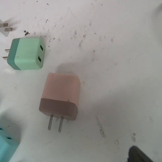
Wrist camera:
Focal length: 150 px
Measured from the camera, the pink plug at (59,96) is 16.7cm away.
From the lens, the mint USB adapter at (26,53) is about 20.6cm away.
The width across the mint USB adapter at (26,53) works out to 5.2cm.
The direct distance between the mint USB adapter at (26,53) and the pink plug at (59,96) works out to 7.8cm.
